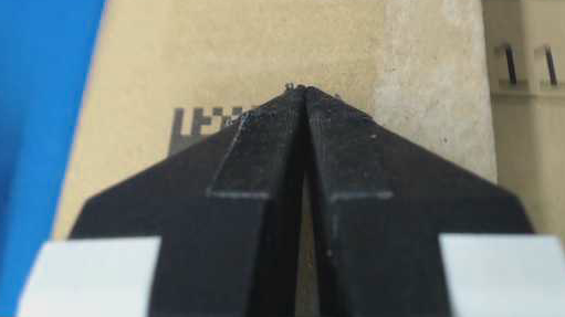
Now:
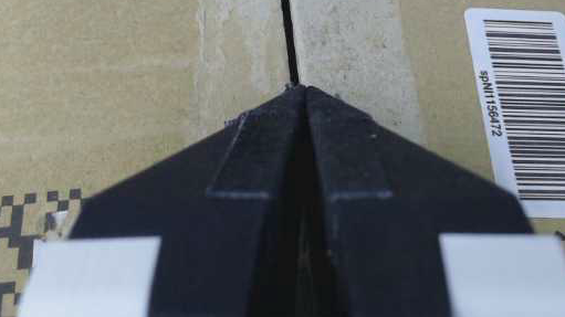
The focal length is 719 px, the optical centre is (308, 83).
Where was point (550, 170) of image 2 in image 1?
out of view
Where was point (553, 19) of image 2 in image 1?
out of view
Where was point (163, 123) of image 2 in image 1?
[354, 47]
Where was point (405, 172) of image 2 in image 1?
on the gripper
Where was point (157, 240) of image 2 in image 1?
on the gripper
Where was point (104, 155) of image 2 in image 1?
[302, 69]
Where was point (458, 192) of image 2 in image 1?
on the gripper
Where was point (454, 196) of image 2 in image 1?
on the gripper
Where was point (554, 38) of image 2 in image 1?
out of view
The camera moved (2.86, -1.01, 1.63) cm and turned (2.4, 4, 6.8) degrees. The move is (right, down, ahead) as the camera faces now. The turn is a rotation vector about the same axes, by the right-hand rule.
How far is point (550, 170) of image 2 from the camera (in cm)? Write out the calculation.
Same point in image 1: out of view, so can't triangulate
Estimated depth ~ 15.1 cm
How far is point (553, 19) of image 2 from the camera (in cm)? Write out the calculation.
Same point in image 1: out of view, so can't triangulate
Estimated depth ~ 17.2 cm
